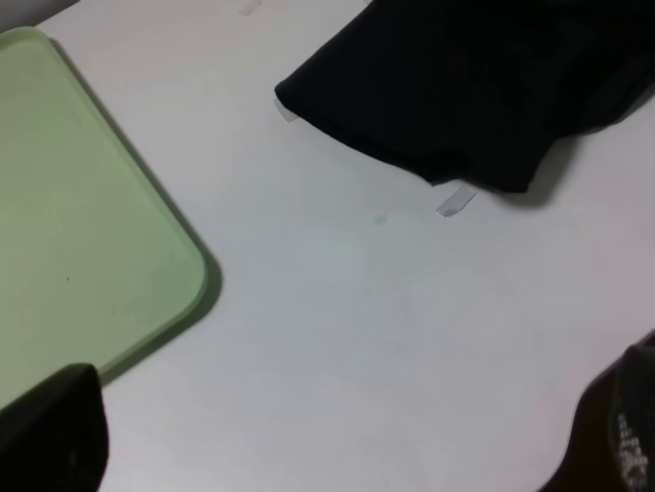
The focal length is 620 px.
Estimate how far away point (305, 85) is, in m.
0.473
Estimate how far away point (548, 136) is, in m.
0.416
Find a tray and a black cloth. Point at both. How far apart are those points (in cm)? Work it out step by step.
Tray: pixel (103, 271), depth ≈ 44.5 cm
Black cloth: pixel (444, 89), depth ≈ 44.4 cm
Difference in the image plane ≈ 27.4 cm
Depth difference = 44.5 - 44.4 = 0.1 cm
Distance = sqrt(difference in the image plane^2 + depth difference^2) = sqrt(27.4^2 + 0.1^2) = 27.4 cm
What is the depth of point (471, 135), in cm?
42.6
